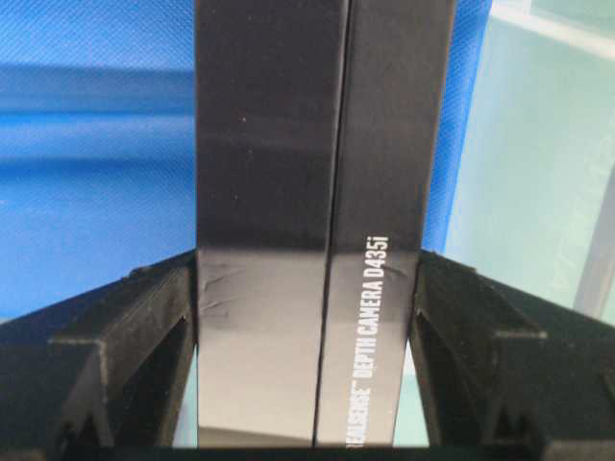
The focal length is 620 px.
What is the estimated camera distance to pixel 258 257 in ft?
0.426

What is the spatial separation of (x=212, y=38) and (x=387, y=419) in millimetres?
91

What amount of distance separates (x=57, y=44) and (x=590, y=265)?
0.218m

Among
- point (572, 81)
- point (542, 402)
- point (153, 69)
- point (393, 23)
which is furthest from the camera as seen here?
point (572, 81)

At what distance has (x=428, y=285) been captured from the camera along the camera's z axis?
128mm

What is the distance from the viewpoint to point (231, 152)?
123 mm

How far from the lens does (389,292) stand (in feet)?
0.437

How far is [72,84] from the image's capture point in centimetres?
20.7

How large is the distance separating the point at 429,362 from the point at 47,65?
0.156 m

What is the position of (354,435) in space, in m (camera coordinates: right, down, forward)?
(0.012, 0.046, 0.145)

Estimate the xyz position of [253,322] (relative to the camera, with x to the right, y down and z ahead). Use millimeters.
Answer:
(-11, 18, 134)

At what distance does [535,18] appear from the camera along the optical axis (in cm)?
22.5

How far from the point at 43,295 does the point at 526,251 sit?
192 millimetres

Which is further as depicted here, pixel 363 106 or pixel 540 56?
pixel 540 56

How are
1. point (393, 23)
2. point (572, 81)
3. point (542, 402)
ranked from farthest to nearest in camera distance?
point (572, 81) > point (393, 23) > point (542, 402)

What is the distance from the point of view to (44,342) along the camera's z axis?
0.303ft

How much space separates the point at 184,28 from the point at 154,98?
25mm

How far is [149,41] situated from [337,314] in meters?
0.118

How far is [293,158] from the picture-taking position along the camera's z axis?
124 mm

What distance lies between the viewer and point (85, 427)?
0.283ft

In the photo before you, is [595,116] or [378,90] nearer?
[378,90]

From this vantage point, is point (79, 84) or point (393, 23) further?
point (79, 84)

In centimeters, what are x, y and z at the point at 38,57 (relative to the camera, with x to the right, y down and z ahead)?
(-8.6, -5.9, 20.3)
